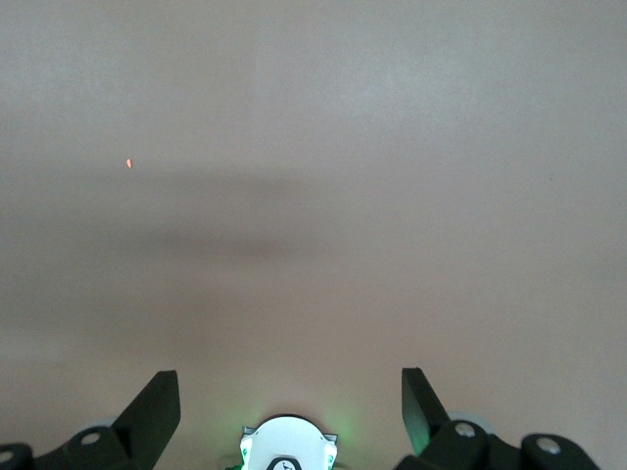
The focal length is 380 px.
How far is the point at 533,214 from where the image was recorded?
606 mm

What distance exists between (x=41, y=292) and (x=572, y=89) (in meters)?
0.94

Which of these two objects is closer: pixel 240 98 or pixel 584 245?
pixel 240 98

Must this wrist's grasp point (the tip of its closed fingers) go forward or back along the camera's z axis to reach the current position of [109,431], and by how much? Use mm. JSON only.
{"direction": "back", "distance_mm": 56}

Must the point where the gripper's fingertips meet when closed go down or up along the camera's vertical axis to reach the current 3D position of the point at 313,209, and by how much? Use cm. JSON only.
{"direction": "up", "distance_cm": 10.4}

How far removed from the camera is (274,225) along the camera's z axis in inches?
24.66

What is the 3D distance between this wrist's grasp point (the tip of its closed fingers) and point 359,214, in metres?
0.47

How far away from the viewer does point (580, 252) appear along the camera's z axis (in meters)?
0.62

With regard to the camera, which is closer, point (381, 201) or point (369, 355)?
point (381, 201)

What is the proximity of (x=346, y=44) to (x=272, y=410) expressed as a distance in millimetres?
660

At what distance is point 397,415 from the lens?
73.1 centimetres

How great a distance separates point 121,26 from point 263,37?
0.21 meters

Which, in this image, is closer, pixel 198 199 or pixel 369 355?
pixel 198 199

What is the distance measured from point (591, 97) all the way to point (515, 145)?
121 mm

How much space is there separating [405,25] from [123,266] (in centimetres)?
59.2

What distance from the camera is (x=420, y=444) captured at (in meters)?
0.12

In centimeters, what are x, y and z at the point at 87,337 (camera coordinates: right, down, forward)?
(-42.7, 18.8, 70.2)

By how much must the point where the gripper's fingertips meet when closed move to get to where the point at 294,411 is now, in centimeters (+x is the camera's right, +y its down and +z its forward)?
(-3.1, 28.2, 57.3)

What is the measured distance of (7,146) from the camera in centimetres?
60.0

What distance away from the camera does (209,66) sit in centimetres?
55.7

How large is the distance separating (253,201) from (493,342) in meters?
0.49

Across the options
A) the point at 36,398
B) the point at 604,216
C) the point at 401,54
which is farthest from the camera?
the point at 36,398

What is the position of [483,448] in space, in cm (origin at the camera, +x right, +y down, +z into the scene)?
(4.3, 5.5, 9.7)

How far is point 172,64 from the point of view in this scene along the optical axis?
557 mm

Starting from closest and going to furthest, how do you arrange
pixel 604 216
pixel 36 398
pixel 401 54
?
pixel 401 54, pixel 604 216, pixel 36 398

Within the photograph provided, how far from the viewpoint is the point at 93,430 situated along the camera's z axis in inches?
4.16

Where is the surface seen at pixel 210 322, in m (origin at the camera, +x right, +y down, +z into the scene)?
(-0.191, 0.156, 0.684)
